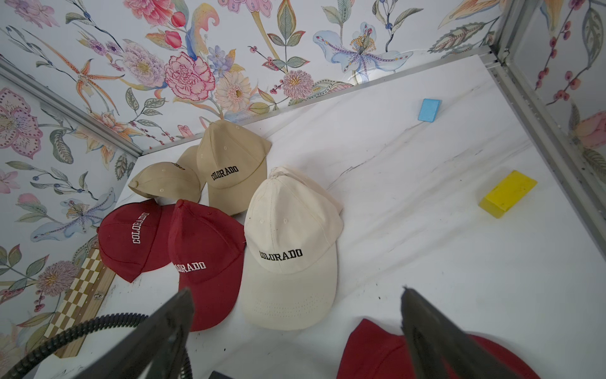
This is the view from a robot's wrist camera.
In this image, the yellow block @ 508,193 sits on the gripper's right.
Measured along the approach axis, the fingertips are short of the yellow block @ 508,193 by 20cm.
The approach-axis offset between the TCP and the cream cap @ 292,249 is 19cm.
